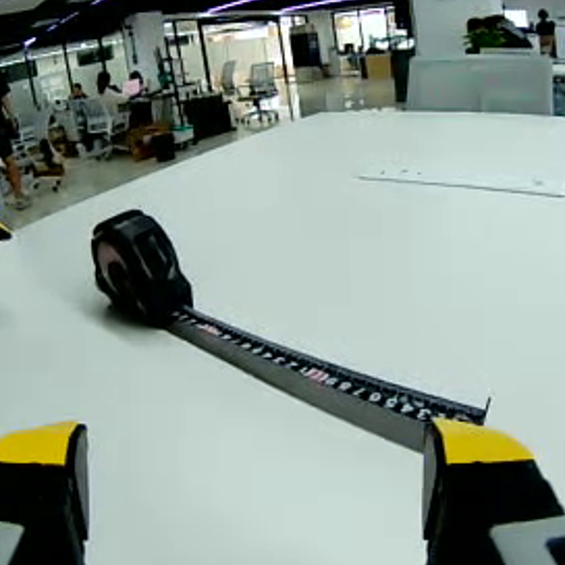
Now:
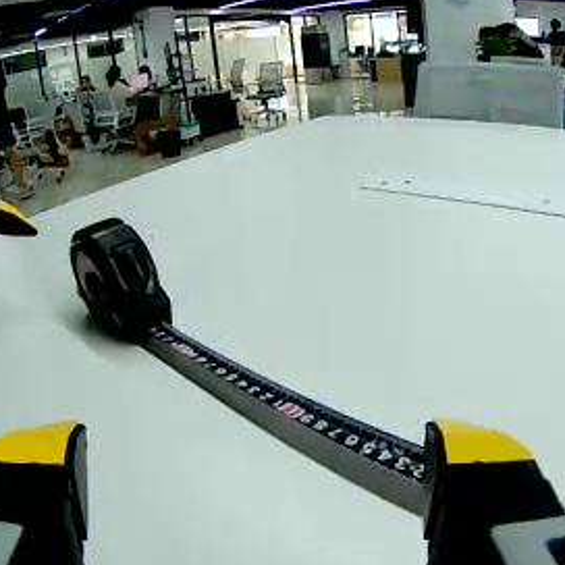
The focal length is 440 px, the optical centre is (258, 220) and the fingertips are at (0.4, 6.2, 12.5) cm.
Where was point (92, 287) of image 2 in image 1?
[115, 276]
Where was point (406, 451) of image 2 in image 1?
[425, 403]
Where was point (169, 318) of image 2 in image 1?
[190, 302]
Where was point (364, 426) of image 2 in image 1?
[385, 384]
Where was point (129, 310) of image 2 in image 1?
[152, 296]
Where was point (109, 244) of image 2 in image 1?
[131, 233]
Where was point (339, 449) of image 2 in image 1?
[364, 406]
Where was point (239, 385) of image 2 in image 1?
[265, 356]
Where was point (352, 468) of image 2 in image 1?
[376, 423]
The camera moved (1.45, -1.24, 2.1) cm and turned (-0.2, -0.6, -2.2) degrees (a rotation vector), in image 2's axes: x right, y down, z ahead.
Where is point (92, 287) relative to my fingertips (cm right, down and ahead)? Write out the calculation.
In image 1: (115, 276)
Lens distortion: too large to triangulate
Estimated depth ~ 32.6 cm
Right of the camera ~ -13.0 cm
Down from the camera ~ 5.2 cm
Offset = (right, down, depth) - fingertips = (-13.0, 5.2, 32.6) - (0.4, 6.2, 12.5) = (-13.4, -1.0, 20.1) cm
Between the fingers? no
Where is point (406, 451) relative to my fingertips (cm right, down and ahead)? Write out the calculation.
In image 1: (425, 403)
Lens distortion: too large to triangulate
Estimated depth ~ 17.8 cm
Right of the camera ~ 6.9 cm
Down from the camera ~ 10.8 cm
Offset = (right, down, depth) - fingertips = (6.9, 10.8, 17.8) - (0.4, 6.2, 12.5) = (6.5, 4.6, 5.3) cm
Between the fingers? no
